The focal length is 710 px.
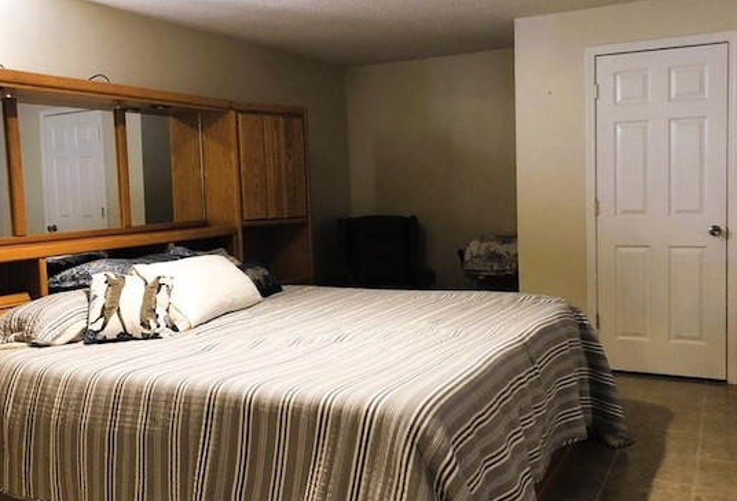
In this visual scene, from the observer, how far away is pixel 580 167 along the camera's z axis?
14.8 ft

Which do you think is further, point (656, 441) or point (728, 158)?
point (728, 158)

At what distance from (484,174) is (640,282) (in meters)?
1.77

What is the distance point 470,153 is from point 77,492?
4.26 meters

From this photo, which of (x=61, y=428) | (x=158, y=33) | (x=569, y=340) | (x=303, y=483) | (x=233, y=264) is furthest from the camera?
(x=158, y=33)

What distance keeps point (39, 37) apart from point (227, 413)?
8.26 ft

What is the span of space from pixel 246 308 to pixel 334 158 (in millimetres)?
3033

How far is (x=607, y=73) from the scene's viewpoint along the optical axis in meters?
4.38

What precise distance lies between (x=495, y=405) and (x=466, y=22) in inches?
128

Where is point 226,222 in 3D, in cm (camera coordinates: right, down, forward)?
(-85, -17, 426)

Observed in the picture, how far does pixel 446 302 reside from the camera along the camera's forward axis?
131 inches

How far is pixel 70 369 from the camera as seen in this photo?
2.36m

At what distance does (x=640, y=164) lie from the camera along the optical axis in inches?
171

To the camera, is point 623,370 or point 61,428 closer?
point 61,428

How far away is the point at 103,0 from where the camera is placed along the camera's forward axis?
12.6ft

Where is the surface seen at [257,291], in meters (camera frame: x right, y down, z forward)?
(-0.55, 0.20, 3.52)

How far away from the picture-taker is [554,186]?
15.1 ft

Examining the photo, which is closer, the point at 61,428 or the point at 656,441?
the point at 61,428

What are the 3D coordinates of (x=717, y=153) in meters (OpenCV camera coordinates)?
(2.05, -0.57, 4.13)

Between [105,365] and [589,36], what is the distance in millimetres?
3488

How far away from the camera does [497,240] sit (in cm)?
523

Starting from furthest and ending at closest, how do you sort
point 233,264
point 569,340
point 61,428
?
point 233,264 > point 569,340 > point 61,428

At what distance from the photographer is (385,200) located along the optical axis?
20.4ft
